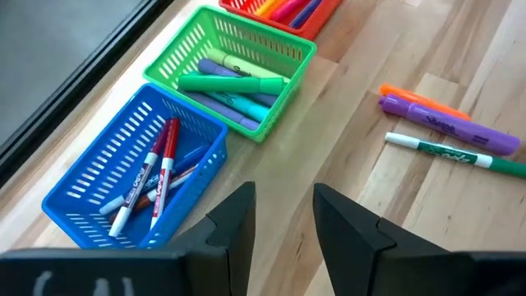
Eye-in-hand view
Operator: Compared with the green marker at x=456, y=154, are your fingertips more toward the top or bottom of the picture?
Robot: Bottom.
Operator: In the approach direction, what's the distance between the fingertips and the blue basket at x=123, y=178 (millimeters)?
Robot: 165 mm.
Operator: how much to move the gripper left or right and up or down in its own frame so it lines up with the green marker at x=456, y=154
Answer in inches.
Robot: 6.6 in to the right / 1.2 in down.
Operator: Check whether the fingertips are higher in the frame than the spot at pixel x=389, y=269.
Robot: Yes.
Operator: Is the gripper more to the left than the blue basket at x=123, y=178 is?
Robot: No.
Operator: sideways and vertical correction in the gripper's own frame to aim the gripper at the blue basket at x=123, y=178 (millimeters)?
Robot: 165 mm to the left / 72 mm down.
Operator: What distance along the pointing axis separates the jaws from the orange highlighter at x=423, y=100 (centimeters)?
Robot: 17.4 cm.
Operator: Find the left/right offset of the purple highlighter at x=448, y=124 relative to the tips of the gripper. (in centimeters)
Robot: 16.4 cm to the right.
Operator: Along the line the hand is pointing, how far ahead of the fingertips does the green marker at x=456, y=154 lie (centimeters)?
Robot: 13.3 cm.
